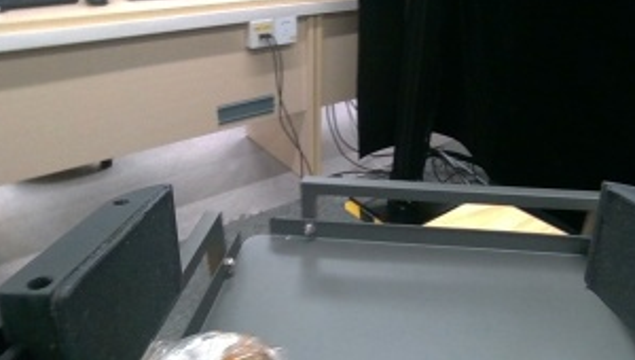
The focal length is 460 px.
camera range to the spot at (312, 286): 13 inches
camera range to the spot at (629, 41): 40 inches
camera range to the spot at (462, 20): 57 inches
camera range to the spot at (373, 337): 12 inches
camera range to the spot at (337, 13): 65 inches
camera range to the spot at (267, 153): 90 inches
